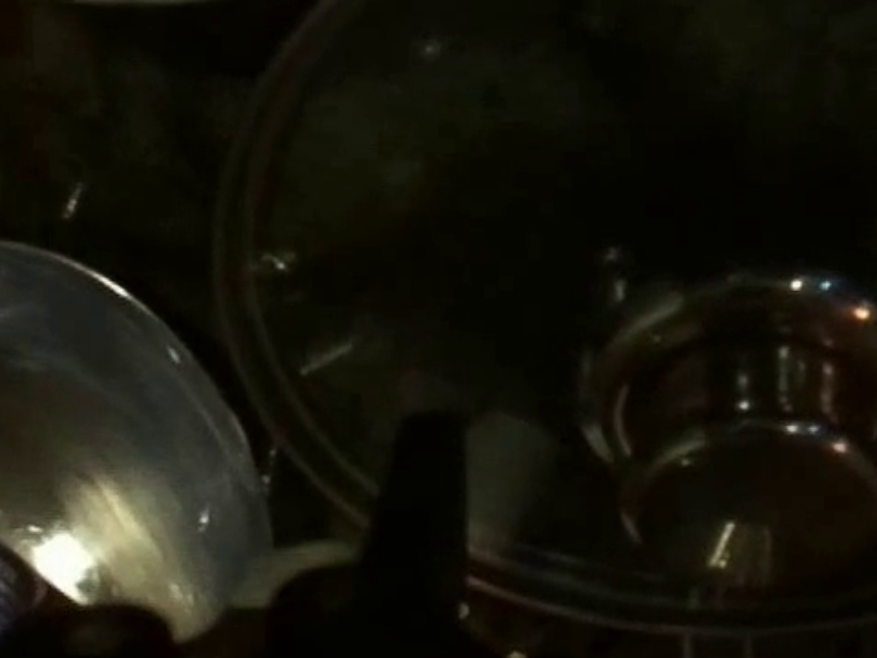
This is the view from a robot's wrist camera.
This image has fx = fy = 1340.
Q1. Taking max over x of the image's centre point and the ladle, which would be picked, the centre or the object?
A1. The centre.

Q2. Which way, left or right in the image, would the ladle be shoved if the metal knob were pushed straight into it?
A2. Left.

